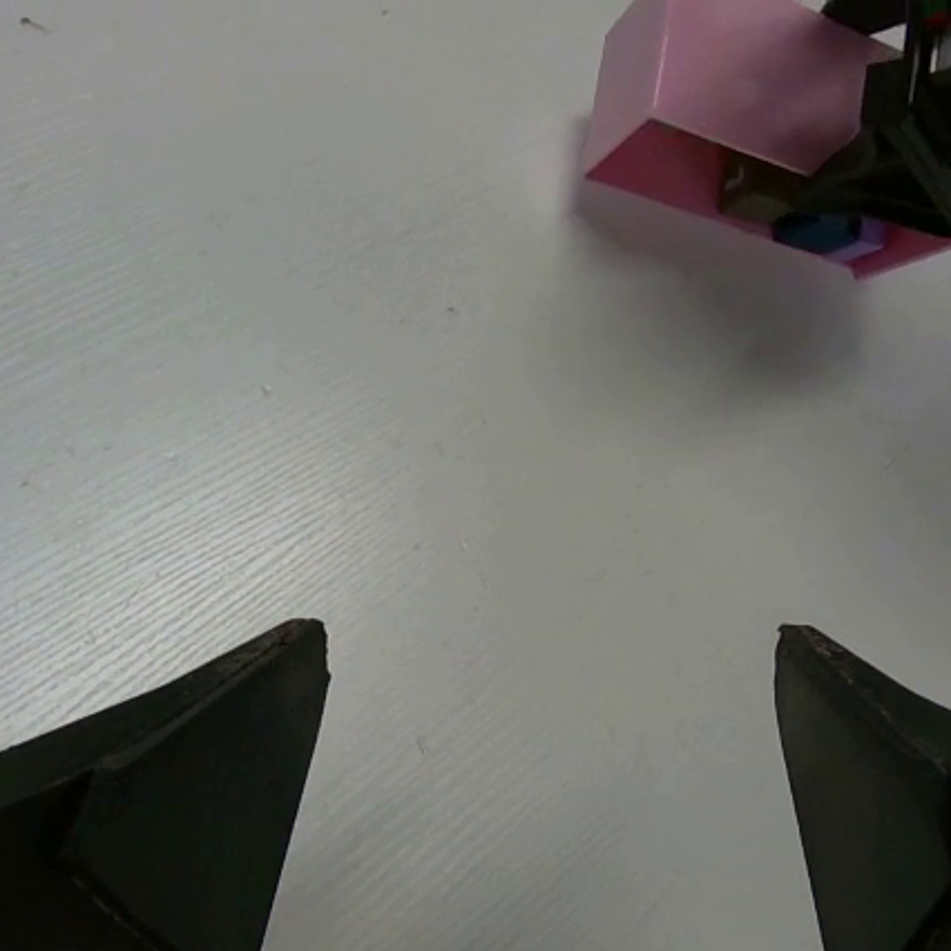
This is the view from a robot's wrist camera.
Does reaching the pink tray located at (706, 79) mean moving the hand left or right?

right

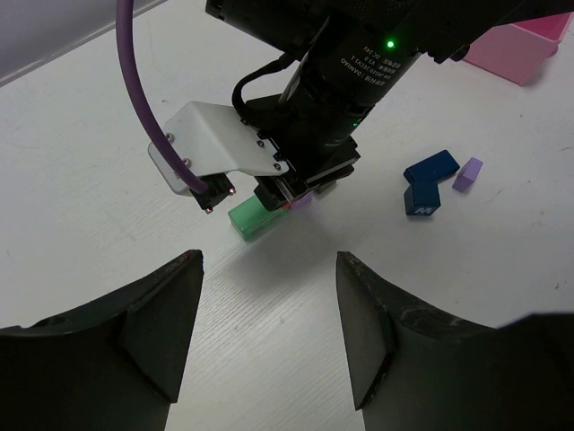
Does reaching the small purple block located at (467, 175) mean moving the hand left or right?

right

